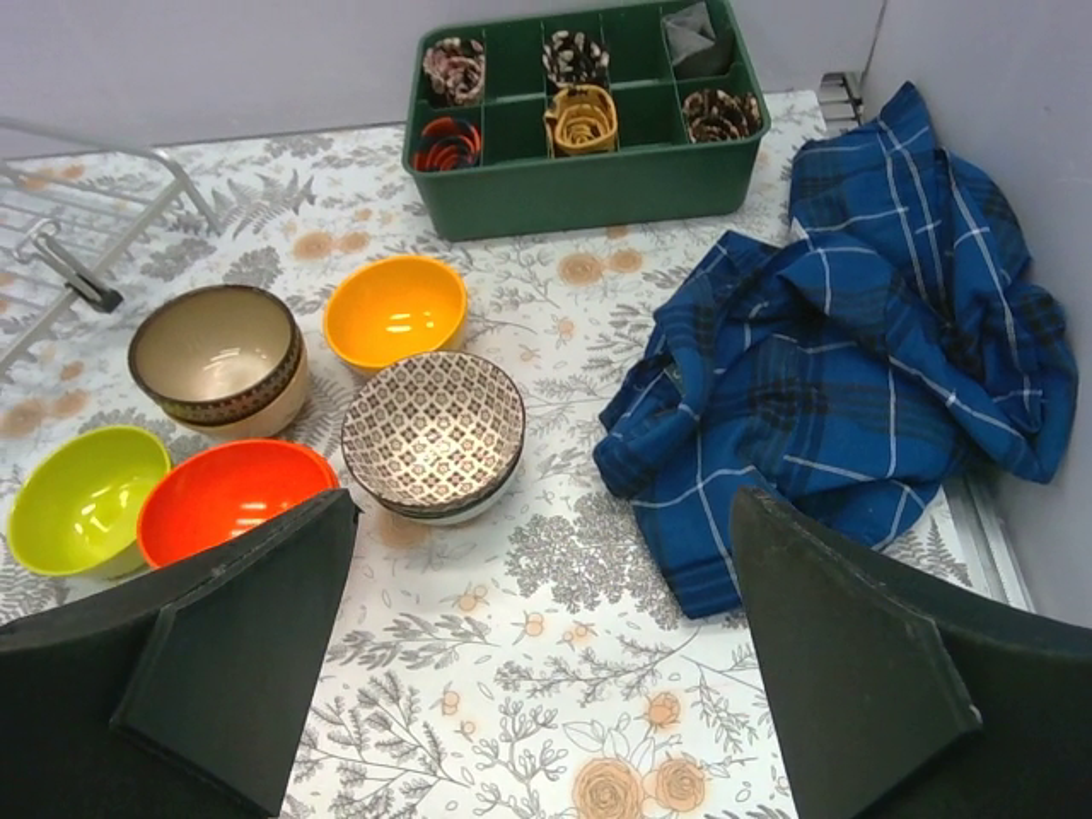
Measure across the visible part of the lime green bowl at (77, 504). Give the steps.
Actual size ~ 10.6 cm
Opposite edges: (67, 576), (107, 428)
Size in the image = sqrt((107 - 67)**2 + (576 - 428)**2) = 153 px
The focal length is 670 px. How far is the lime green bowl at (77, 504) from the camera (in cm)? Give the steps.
Distance = focal length * actual size / size in the image = 670 * 10.6 / 153 = 46.4 cm
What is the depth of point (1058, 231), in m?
0.41
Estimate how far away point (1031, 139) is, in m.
0.43
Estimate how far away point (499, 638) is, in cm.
42.5
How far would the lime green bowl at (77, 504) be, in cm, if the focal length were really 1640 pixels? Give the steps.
Distance = focal length * actual size / size in the image = 1640 * 10.6 / 153 = 113.6 cm
